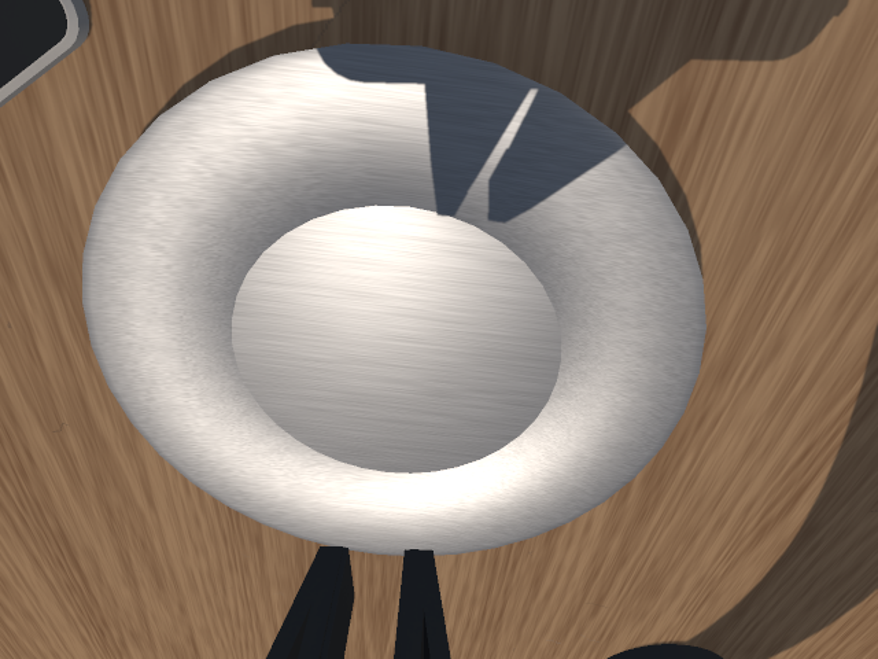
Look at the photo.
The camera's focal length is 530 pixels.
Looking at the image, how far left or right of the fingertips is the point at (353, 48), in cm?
Left 1.4 cm
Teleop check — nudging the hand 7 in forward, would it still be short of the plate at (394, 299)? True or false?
False
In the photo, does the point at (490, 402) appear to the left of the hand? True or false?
False
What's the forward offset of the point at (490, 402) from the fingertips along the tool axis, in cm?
10.7 cm
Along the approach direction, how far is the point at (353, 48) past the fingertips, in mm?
94 mm
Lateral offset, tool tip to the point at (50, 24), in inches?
Left 3.8 in
